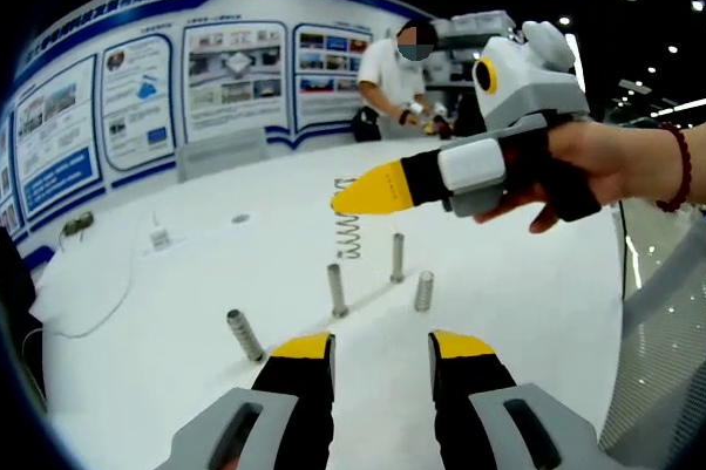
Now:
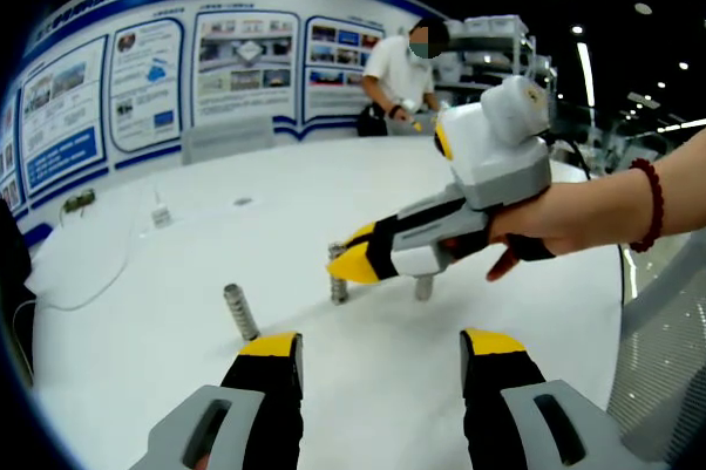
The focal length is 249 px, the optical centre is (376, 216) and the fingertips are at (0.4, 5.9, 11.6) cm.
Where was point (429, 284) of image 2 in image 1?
[429, 292]
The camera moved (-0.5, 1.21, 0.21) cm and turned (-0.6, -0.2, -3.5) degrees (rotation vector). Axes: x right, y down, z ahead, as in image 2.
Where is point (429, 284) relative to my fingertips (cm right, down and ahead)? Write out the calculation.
Same point in image 1: (429, 292)
Lens distortion: too large to triangulate
Depth by eye ≈ 23.8 cm
Right of the camera ≈ 5.3 cm
Down from the camera ≈ 6.8 cm
From the fingertips = (right, down, depth) − fingertips = (5.3, 6.8, 23.8) − (0.4, 5.9, 11.6) = (4.9, 0.9, 12.2) cm
Between the fingers? no
